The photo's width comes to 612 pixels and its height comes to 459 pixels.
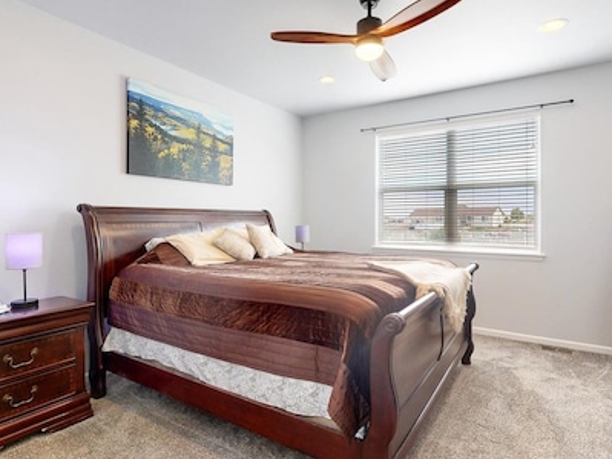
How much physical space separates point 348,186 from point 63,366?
11.7ft

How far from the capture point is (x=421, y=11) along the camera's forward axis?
1882 mm

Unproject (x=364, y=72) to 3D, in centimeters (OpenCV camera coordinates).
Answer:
(57, -152, 355)

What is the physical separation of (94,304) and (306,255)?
5.84 feet

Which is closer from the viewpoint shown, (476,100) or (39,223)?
(39,223)

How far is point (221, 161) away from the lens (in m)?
4.00

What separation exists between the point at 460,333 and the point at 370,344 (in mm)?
1666

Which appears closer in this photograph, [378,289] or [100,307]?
[378,289]

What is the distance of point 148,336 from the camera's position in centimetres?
241

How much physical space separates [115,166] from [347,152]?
2.79 m

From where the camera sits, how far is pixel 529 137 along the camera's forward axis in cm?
375

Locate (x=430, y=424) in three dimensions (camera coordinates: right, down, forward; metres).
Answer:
(0.74, 1.15, 2.25)

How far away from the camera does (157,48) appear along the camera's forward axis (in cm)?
313

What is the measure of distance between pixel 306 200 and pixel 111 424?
356 cm

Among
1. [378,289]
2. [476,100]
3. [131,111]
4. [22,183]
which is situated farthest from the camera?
[476,100]

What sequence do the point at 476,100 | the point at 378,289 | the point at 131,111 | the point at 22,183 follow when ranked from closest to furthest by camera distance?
the point at 378,289
the point at 22,183
the point at 131,111
the point at 476,100

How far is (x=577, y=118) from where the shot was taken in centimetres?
345

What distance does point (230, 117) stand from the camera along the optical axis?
4.09 m

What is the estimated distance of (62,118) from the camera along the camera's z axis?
8.96 feet

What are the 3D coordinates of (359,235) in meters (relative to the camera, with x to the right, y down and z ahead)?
(0.70, 0.07, 4.80)

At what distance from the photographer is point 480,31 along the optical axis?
275 cm

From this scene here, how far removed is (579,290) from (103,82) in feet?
15.0

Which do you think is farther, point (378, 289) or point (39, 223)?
point (39, 223)
